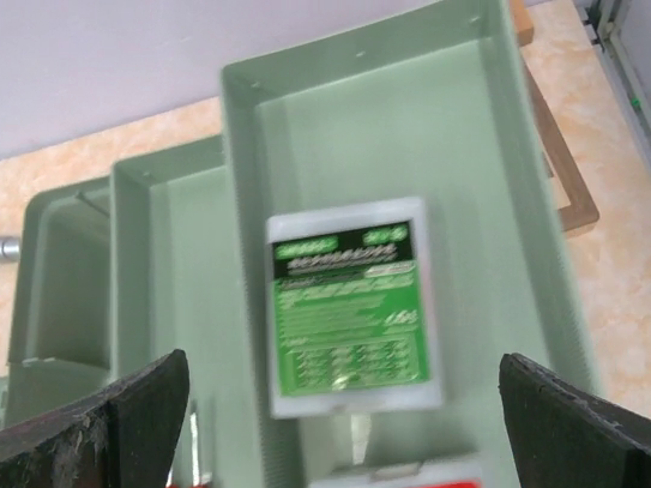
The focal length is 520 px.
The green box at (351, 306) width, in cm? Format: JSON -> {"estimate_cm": 8.5}
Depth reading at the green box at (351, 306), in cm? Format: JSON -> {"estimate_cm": 25.2}
